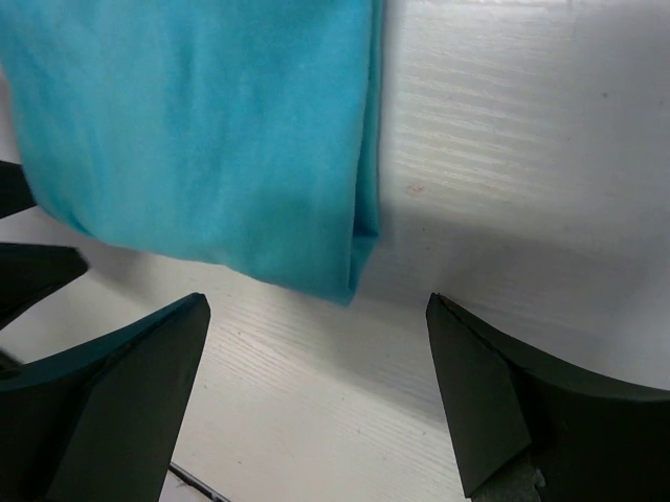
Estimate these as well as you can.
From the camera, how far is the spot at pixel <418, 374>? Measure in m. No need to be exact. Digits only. 0.17
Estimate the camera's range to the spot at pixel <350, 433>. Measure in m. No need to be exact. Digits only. 0.21
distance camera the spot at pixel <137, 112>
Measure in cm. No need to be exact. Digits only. 15
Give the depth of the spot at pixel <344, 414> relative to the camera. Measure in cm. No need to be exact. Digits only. 21
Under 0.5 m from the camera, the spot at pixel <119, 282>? Yes.
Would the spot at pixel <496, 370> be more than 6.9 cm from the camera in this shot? Yes.
